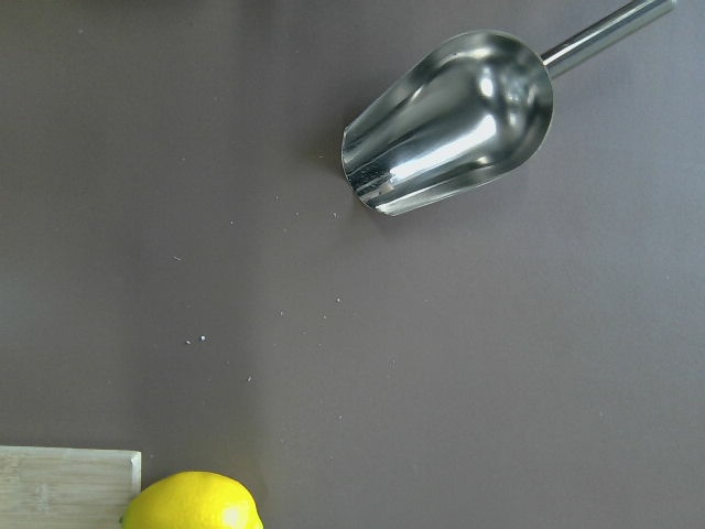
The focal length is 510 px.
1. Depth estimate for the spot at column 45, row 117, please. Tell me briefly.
Maybe 36.4 centimeters.
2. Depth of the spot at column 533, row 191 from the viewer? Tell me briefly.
Its depth is about 38.3 centimeters.
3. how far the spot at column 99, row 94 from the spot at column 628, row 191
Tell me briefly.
~39.7 centimeters
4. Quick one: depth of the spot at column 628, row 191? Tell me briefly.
It's 38.7 centimeters away.
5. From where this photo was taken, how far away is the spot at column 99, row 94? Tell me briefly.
Roughly 36.5 centimeters.
